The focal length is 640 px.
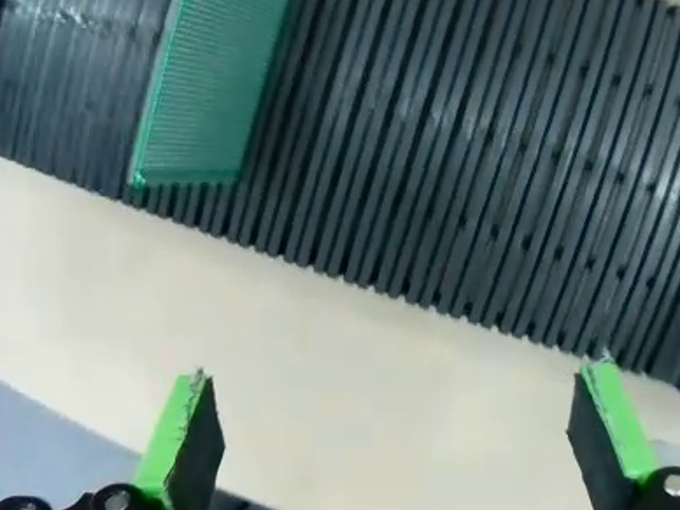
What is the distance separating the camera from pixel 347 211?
29.4 centimetres

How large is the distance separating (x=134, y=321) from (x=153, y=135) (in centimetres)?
14.9

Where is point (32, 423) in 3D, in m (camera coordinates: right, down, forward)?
(-0.780, 0.432, 1.442)

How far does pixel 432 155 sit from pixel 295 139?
0.211 feet

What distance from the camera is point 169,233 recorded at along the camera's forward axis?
1.103 feet

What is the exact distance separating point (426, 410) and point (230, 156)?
6.34 inches

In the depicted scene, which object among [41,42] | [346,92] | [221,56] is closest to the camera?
[221,56]

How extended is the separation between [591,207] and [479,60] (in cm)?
8.4

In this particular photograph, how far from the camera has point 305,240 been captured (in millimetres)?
302

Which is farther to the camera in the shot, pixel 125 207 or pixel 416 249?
pixel 125 207

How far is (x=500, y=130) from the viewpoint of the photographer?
27.1cm

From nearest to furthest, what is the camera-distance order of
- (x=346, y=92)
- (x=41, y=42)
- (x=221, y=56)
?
(x=221, y=56)
(x=346, y=92)
(x=41, y=42)

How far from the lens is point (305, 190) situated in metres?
0.297

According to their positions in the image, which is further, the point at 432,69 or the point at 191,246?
the point at 191,246

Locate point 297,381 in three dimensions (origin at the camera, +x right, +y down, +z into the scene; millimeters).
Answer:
(-24, 68, 336)

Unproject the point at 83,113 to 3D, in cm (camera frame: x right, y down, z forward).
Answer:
(-13.8, -7.3, 31.3)

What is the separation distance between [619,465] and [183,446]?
7.9cm

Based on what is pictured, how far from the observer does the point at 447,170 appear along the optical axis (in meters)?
0.280

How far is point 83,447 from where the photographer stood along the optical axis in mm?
1410

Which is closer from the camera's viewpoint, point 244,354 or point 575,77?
point 575,77

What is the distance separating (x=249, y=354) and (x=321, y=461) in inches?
2.89

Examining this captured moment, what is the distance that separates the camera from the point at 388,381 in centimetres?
32.1

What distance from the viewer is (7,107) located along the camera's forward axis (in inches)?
12.72
